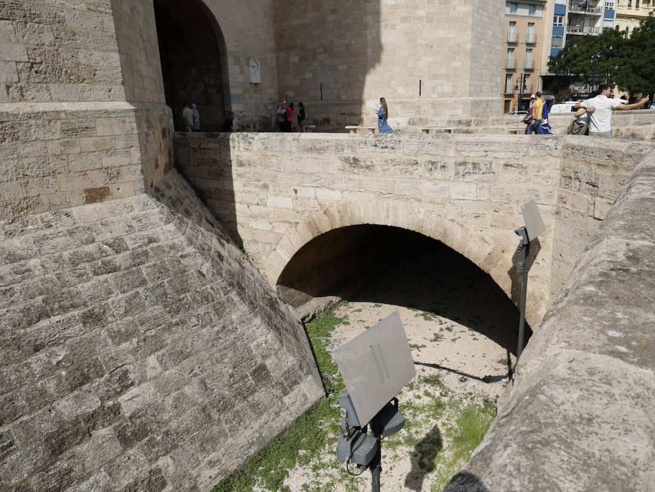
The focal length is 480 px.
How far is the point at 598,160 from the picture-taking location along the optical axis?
15.4ft

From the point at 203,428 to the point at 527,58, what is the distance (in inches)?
1557

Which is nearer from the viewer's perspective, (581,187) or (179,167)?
(581,187)

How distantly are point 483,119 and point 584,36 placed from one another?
31.9 metres

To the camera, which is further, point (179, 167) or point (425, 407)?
point (179, 167)

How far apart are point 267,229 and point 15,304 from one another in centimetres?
397

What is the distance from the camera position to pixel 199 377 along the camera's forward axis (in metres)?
4.93

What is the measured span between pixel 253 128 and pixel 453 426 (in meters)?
10.2

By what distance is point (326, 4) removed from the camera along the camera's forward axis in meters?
13.2

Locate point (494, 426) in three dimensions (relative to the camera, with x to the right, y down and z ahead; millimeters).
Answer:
(428, 462, 1233)

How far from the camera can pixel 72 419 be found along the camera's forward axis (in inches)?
162

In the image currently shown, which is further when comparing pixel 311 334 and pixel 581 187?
pixel 311 334

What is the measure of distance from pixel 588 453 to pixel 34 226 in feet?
17.1

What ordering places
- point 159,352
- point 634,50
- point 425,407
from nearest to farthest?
point 159,352 → point 425,407 → point 634,50

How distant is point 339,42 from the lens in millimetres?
13324

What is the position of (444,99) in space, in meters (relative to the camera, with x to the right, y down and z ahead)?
(3.24, -4.04, 13.32)

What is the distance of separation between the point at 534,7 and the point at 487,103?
28135 mm

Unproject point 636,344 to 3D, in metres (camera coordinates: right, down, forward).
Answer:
(0.87, 0.28, 1.35)

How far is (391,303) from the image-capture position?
989cm

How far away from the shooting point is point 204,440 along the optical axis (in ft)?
15.3

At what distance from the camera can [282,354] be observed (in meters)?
5.80

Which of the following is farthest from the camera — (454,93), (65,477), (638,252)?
(454,93)

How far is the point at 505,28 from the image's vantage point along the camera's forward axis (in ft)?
115
